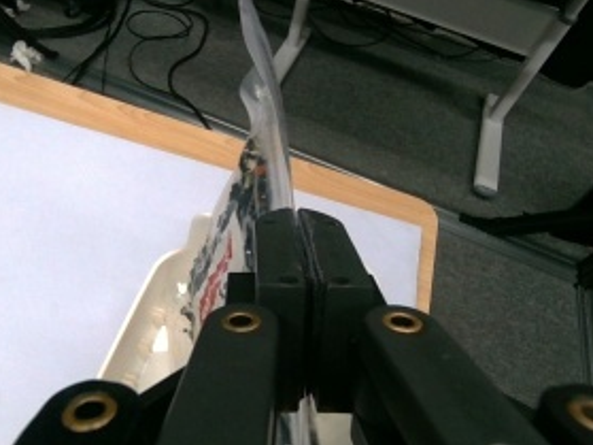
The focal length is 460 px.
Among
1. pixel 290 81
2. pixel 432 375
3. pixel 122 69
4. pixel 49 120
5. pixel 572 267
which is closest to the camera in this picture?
pixel 432 375

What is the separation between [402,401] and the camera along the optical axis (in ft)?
0.20

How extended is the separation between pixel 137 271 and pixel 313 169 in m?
0.21

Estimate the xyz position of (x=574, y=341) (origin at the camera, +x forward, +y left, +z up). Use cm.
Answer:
(120.3, -68.8, -29.7)

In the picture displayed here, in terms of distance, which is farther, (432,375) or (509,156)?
(509,156)

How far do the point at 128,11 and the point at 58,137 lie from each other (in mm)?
1407

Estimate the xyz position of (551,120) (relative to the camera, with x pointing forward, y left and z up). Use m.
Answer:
(1.714, -0.892, 0.359)

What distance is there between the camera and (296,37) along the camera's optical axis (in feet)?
5.19

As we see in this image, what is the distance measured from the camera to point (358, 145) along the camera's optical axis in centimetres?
143.5

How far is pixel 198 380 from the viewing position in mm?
59

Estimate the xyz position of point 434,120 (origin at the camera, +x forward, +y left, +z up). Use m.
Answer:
(1.577, -0.451, 0.336)

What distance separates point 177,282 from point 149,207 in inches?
3.71

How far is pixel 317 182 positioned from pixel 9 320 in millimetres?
294

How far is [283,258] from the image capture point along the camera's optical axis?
88 millimetres

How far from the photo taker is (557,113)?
1745 millimetres

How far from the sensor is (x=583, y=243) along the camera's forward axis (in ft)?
4.18

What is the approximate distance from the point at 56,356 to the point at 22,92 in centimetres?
30.3

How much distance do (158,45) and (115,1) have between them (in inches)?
11.02

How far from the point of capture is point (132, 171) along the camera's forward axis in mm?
406

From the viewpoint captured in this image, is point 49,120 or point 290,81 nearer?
point 49,120

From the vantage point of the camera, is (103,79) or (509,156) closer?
(103,79)

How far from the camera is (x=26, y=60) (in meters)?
1.33

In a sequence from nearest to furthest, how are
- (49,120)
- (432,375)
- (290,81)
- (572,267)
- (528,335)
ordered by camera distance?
1. (432,375)
2. (49,120)
3. (528,335)
4. (572,267)
5. (290,81)
